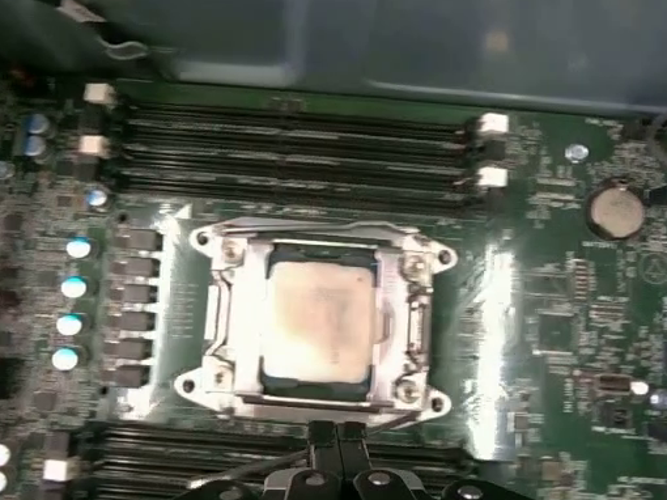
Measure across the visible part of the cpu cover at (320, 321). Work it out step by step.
True size ≈ 8.4 cm
Edge pixels: (206, 315), (431, 327)
Size in the image = √((431 − 206)² + (327 − 315)²) = 225 px
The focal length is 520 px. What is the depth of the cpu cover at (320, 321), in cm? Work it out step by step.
Depth = focal length × true size / size in the image = 520 × 8.4 / 225 = 19.4 cm
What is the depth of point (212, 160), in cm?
20.2
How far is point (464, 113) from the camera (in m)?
0.207
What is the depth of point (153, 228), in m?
0.202
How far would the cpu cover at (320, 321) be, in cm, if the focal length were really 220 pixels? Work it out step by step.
Depth = focal length × true size / size in the image = 220 × 8.4 / 225 = 8.2 cm
